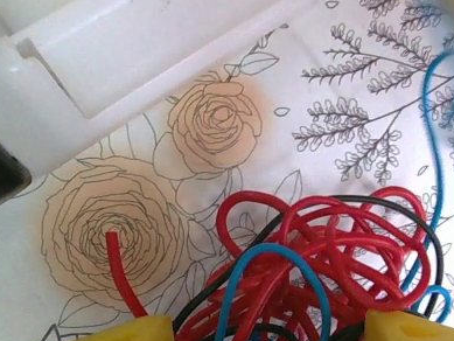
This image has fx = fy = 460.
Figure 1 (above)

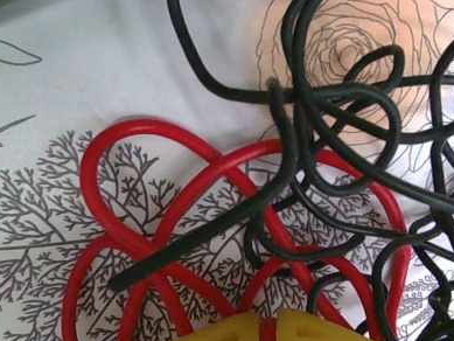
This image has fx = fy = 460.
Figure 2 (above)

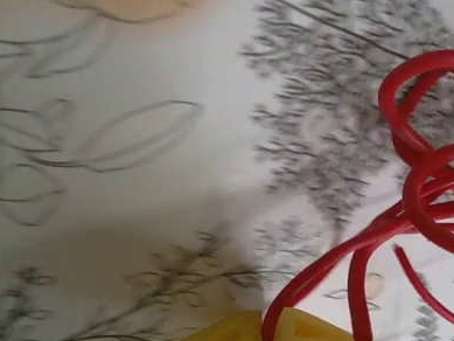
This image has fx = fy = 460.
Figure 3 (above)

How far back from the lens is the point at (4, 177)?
Roughly 2.7 inches from the viewpoint.
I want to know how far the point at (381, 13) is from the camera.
The point at (381, 13) sits about 3.4 inches away.
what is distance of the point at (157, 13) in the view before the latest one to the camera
Roughly 3.3 inches.
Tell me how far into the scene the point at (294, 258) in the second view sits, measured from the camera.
Maybe 3.7 inches.
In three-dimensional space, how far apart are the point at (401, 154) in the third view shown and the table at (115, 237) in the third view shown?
About 2.4 inches.
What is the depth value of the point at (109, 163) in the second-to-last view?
Somewhere near 3.5 inches.
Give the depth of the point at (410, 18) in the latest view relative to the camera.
That's 3.5 inches.
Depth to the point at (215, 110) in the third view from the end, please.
That's 5.2 inches.
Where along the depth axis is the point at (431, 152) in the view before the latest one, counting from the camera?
It's roughly 3.8 inches from the lens.
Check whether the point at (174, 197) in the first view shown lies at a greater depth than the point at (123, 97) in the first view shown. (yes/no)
Yes
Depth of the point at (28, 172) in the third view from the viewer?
It's 2.7 inches away.
